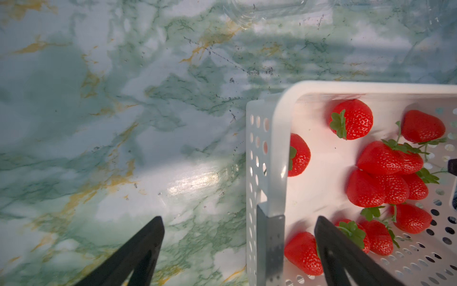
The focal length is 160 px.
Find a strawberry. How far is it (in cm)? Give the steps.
Pixel: (350, 120)
Endpoints: (345, 101), (356, 138)
Size in the image = sqrt((356 - 345)^2 + (138 - 101)^2) = 39 px
Physical size ≈ 3.9 cm
Distance from the camera = focal length * physical size / size in the image = 160 * 3.9 / 39 = 16.0 cm
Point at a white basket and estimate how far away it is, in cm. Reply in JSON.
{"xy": [307, 186], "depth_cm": 20.1}
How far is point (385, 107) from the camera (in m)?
0.22
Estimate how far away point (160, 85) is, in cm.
13.3
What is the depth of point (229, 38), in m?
0.14
